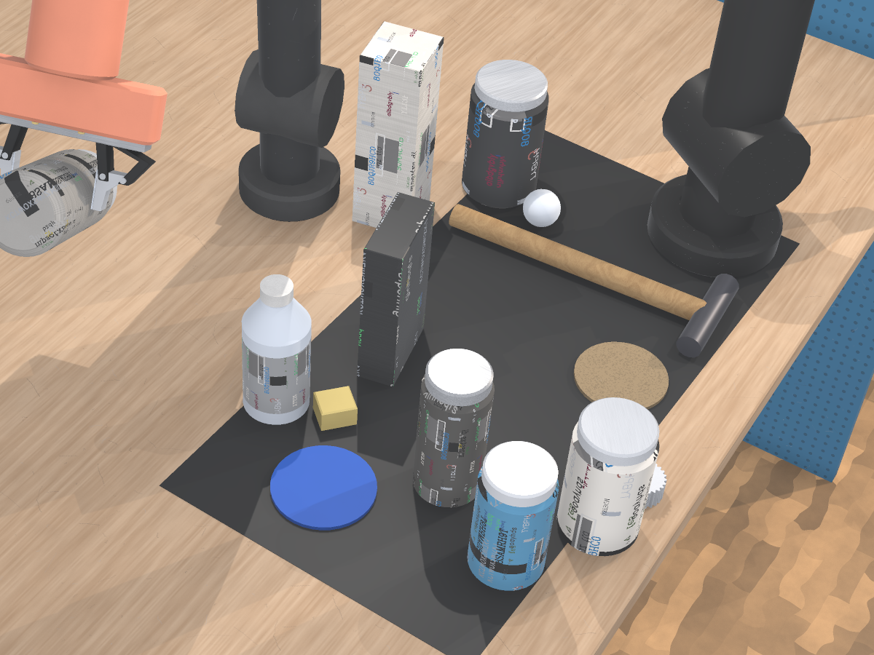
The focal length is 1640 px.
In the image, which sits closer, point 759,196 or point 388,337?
point 388,337

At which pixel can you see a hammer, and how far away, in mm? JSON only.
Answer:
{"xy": [610, 276], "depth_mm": 1707}

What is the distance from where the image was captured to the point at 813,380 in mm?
2434

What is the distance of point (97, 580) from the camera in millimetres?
1414

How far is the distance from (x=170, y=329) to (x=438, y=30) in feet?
2.013

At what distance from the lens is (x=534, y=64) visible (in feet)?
6.588

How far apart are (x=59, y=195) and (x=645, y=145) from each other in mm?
933

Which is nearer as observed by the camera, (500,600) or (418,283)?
(500,600)

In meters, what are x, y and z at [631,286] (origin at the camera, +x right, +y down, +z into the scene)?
(0.201, -0.043, 1.700)

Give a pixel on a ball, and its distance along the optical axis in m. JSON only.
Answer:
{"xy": [542, 207], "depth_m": 1.760}

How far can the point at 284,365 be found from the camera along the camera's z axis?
1502 mm

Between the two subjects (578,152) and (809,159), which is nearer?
(809,159)

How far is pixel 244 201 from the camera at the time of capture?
177.6 centimetres

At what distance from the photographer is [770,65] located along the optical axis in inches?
62.67

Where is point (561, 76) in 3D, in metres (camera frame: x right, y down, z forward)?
(0.152, -0.305, 1.995)

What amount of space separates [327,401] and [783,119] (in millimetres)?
543

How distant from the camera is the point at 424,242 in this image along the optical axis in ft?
5.090

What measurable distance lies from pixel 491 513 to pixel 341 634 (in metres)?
0.166

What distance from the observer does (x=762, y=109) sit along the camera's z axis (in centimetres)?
162.9
